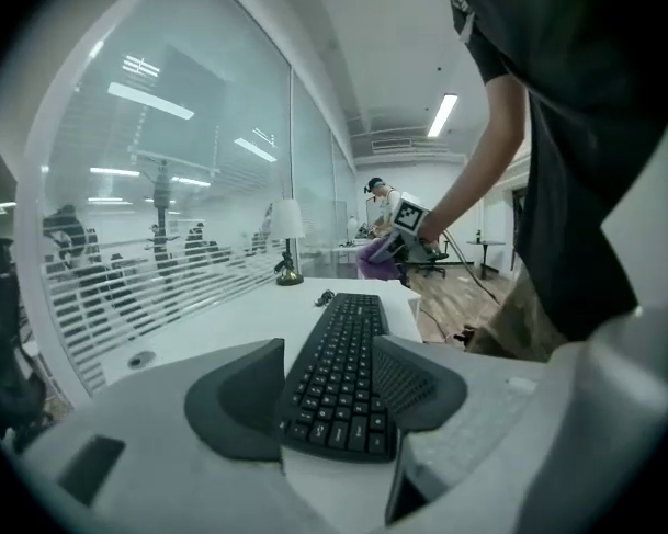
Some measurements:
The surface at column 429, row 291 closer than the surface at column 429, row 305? no
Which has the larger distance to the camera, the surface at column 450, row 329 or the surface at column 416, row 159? the surface at column 416, row 159
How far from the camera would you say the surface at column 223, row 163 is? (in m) 0.50 metres
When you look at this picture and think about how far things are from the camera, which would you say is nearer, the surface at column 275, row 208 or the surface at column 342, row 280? the surface at column 275, row 208
